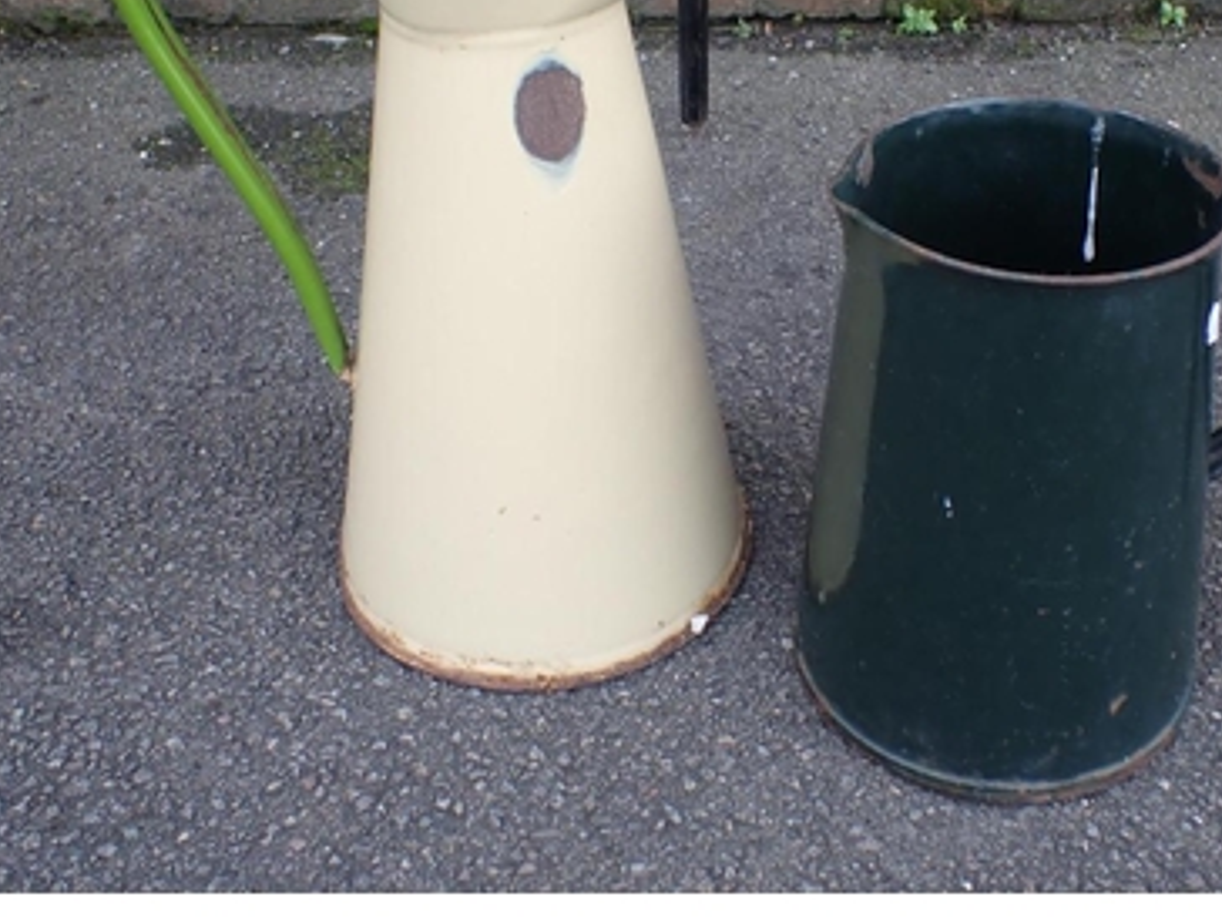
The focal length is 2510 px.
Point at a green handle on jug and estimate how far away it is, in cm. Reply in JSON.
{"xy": [169, 38], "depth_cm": 120.6}
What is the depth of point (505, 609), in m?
1.23
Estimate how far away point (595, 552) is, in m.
1.22
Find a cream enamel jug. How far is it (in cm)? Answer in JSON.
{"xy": [501, 250], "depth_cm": 115.3}
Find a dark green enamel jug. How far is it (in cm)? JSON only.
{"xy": [1035, 438], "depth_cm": 109.8}
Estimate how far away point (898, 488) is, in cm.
113.3
